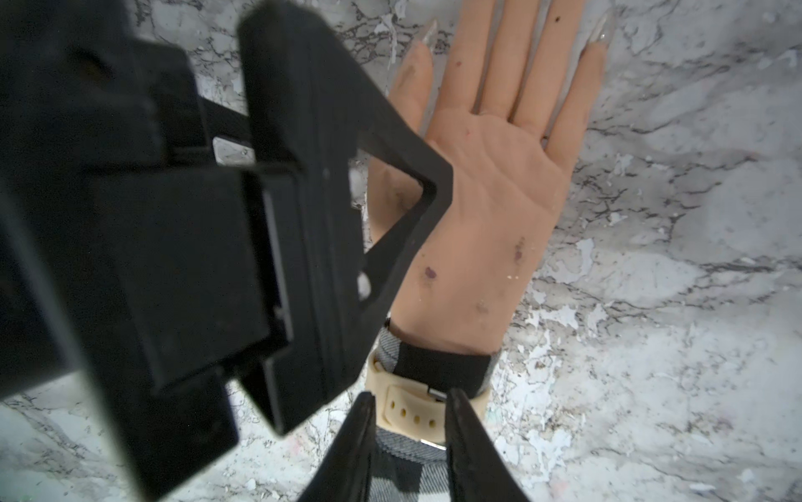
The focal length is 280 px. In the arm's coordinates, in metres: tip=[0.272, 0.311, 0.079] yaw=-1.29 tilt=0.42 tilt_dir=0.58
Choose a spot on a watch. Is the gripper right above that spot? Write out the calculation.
Watch: at (408, 415)
Where the gripper would land: (419, 332)
Offset right in the picture ~ 0.000 m
Offset up in the picture ~ -0.008 m
Picture right, in the arm's axes = (cos(yaw), sin(yaw)) = (cos(-1.29), sin(-1.29)) = (0.277, -0.961)
Picture up, in the arm's axes = (-sin(yaw), cos(yaw)) = (0.961, 0.277)
Move = offset right * picture right + offset up * picture up = 0.000 * (0.277, -0.961) + (-0.008) * (0.961, 0.277) = (-0.008, -0.002) m
Goal = tip + move = (0.272, 0.311) + (-0.008, -0.002) = (0.264, 0.309) m
Length of the move = sqrt((-0.008)**2 + (-0.002)**2) = 0.008 m
Lined up (within 0.02 m)? 0.008 < 0.02, so yes
